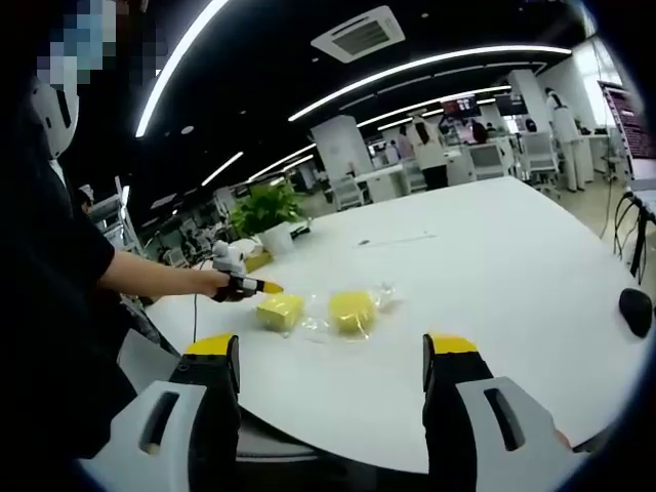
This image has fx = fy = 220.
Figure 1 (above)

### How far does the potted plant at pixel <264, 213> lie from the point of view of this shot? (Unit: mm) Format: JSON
{"estimate_mm": 878}

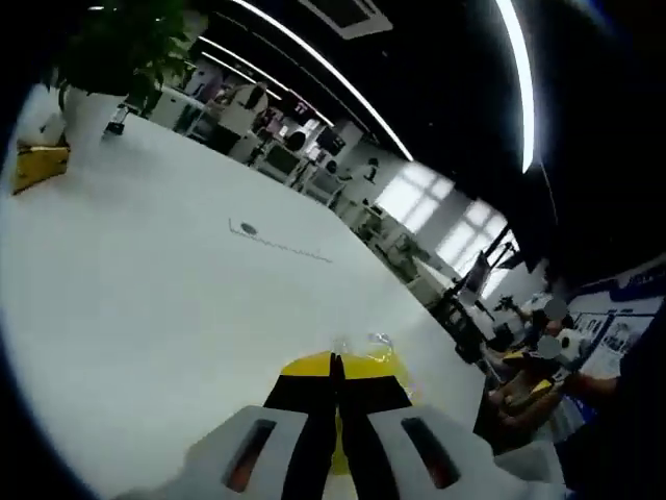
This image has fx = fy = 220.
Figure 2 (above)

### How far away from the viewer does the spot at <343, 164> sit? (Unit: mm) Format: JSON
{"estimate_mm": 6728}

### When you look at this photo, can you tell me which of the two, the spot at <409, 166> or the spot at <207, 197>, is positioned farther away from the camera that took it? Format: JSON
{"estimate": "spot at <409, 166>"}

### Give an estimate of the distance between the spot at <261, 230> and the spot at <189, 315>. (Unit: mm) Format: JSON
{"estimate_mm": 305}

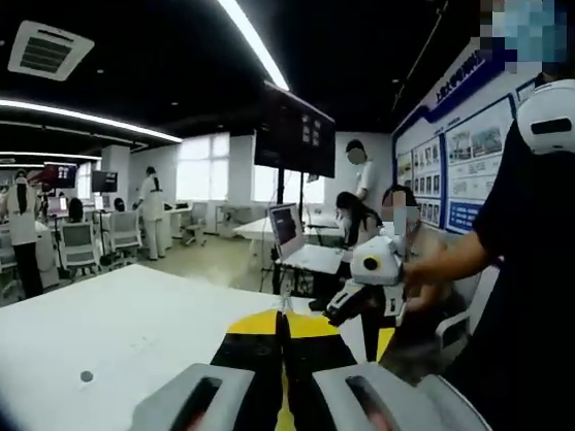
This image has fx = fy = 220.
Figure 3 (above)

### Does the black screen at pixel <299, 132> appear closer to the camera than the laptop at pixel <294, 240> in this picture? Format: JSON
{"estimate": true}

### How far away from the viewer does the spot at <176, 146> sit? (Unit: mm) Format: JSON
{"estimate_mm": 5255}

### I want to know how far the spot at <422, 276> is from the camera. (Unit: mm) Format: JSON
{"estimate_mm": 318}

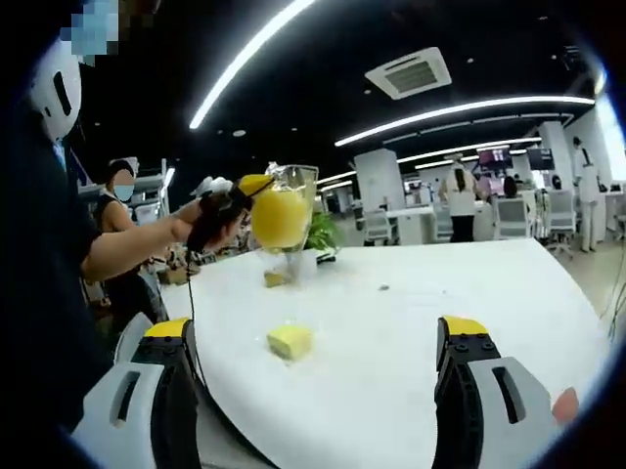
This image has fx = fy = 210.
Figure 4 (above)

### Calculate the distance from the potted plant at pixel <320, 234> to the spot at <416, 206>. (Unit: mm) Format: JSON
{"estimate_mm": 4907}

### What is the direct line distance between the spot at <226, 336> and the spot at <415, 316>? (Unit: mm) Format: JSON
{"estimate_mm": 512}

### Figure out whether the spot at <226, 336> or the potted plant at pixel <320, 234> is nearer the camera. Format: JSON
{"estimate": "spot at <226, 336>"}

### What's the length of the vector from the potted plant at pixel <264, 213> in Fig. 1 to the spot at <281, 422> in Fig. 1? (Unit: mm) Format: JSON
{"estimate_mm": 789}

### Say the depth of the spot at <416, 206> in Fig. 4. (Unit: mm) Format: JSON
{"estimate_mm": 5024}

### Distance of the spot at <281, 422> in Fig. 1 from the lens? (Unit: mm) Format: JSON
{"estimate_mm": 208}

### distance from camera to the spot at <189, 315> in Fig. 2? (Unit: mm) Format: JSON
{"estimate_mm": 191}

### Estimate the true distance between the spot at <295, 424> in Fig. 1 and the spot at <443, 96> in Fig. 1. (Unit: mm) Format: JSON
{"estimate_mm": 7016}

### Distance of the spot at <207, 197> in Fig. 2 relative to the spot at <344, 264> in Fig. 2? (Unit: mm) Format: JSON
{"estimate_mm": 420}

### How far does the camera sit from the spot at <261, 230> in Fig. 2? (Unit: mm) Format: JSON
{"estimate_mm": 474}

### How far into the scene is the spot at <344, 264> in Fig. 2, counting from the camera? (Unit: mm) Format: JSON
{"estimate_mm": 653}

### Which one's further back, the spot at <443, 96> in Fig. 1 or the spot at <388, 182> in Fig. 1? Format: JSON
{"estimate": "spot at <443, 96> in Fig. 1"}

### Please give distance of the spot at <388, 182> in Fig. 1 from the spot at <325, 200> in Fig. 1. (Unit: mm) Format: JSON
{"estimate_mm": 2684}

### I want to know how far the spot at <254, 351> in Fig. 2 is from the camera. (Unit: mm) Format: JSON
{"estimate_mm": 215}

